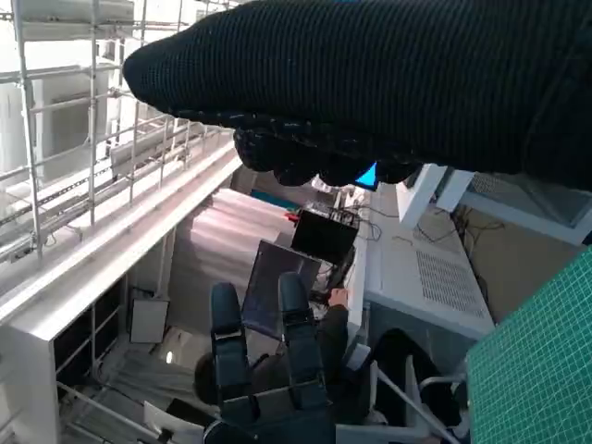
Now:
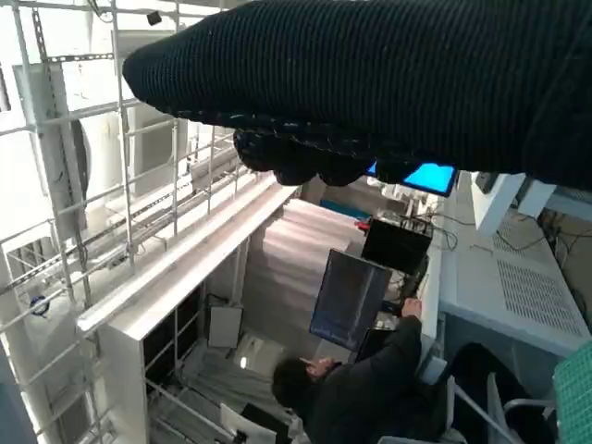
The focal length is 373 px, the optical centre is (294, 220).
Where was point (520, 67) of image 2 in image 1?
on the gripper
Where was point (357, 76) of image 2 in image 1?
on the gripper
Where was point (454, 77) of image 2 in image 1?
on the gripper
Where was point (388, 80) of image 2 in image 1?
on the gripper
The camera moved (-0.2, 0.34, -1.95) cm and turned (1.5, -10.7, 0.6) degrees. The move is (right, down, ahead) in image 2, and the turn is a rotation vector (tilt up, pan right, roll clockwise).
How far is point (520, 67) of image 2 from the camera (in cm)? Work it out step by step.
Same point in image 1: it moves with the camera, so can't triangulate
Estimated depth ≈ 5.5 cm
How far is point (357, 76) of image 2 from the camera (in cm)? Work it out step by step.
Same point in image 1: it moves with the camera, so can't triangulate
Estimated depth ≈ 6.5 cm
